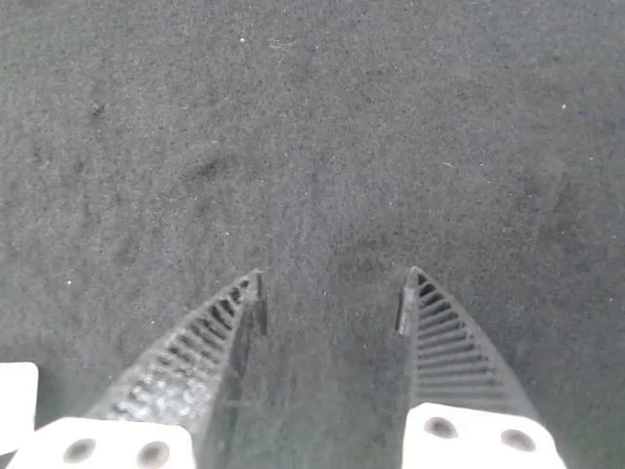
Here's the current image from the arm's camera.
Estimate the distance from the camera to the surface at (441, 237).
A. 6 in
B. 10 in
A
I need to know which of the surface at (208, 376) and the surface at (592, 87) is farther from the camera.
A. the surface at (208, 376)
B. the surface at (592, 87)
B
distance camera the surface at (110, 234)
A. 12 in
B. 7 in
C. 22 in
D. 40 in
B
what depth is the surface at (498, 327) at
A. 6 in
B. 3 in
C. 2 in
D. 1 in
A
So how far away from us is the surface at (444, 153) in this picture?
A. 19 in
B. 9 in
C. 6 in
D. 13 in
C
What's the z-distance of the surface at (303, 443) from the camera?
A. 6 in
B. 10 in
A
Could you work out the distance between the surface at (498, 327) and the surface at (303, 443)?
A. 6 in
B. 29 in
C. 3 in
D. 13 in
C
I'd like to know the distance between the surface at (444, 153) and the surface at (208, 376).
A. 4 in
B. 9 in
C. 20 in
A
